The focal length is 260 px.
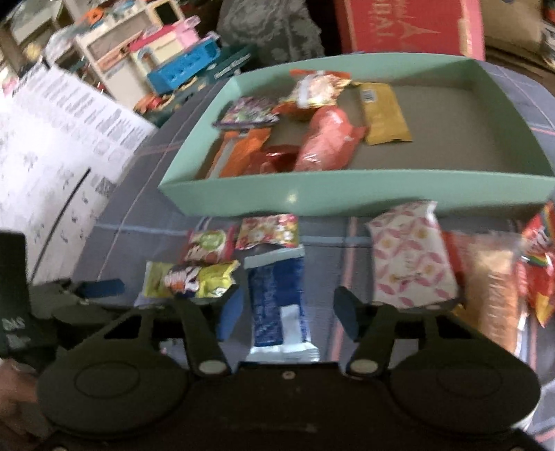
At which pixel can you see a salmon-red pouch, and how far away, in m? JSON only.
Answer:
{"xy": [326, 142], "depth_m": 0.249}

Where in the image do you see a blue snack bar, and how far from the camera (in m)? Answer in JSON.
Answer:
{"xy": [277, 298], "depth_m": 0.190}

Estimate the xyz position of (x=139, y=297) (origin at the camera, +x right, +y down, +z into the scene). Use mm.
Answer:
(-164, 77, 245)

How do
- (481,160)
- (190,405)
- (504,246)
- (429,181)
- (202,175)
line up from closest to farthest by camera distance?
(190,405) → (504,246) → (429,181) → (481,160) → (202,175)

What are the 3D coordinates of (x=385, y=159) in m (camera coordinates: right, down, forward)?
(0.101, -0.070, 0.247)

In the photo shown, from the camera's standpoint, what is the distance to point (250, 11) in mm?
763

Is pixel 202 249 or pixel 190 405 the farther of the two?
pixel 202 249

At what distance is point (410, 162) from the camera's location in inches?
9.28

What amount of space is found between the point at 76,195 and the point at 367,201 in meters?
0.562

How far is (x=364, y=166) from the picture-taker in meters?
0.250

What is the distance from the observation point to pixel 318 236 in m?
0.225

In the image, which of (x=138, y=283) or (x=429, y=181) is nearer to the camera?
(x=429, y=181)

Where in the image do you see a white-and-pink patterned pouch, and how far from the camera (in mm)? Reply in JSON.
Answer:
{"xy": [412, 260], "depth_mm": 166}

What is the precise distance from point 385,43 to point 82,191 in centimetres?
74.3

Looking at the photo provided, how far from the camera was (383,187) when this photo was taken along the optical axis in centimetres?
18.4

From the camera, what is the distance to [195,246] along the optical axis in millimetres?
244

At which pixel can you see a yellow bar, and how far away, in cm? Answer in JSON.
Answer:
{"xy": [383, 115], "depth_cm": 26.5}

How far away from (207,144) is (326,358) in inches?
11.28

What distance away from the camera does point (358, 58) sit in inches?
11.61

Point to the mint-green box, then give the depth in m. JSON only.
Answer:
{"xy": [347, 191], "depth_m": 0.197}

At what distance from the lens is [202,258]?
0.235m

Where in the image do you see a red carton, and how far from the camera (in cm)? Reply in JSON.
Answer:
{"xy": [409, 24], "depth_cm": 37.9}

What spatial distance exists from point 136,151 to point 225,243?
485 mm
